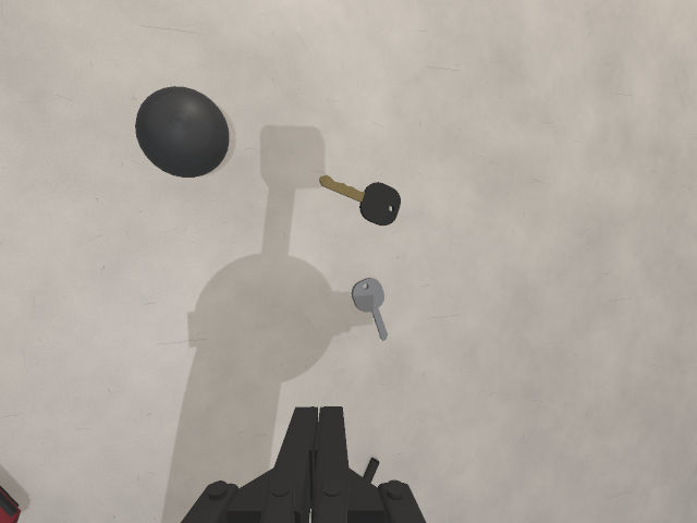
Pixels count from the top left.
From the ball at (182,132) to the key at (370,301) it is 15.0 cm.
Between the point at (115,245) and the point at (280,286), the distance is 9.4 cm.
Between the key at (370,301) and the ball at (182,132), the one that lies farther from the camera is the key.
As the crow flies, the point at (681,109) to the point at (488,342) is 29.3 cm.
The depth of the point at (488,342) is 29.1 cm.
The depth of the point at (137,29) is 20.8 cm.
